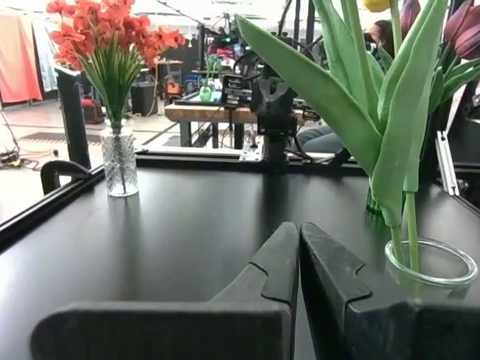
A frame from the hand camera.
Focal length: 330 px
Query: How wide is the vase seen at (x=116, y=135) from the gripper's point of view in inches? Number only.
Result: 2.2
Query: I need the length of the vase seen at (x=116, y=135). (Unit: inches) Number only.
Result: 5.0
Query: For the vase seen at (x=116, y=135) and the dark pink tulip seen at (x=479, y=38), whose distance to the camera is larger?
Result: vase
